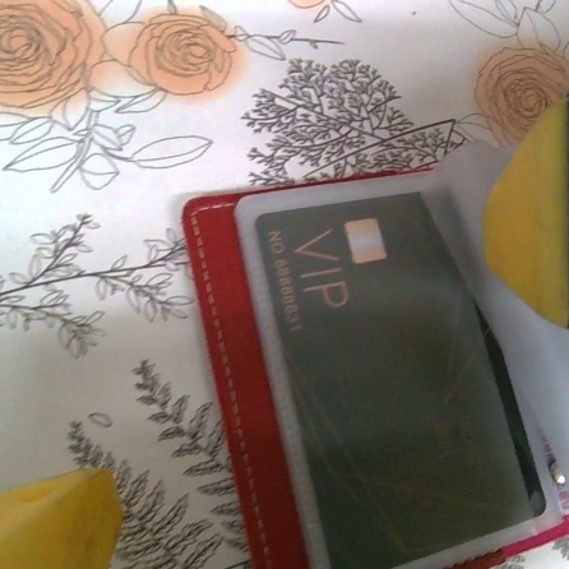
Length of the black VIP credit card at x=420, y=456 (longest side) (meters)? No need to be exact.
0.09 m

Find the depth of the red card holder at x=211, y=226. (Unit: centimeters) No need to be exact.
12 cm

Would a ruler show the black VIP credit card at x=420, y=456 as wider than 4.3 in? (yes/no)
no

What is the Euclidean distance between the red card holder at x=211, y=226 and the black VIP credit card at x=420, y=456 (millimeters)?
74 mm

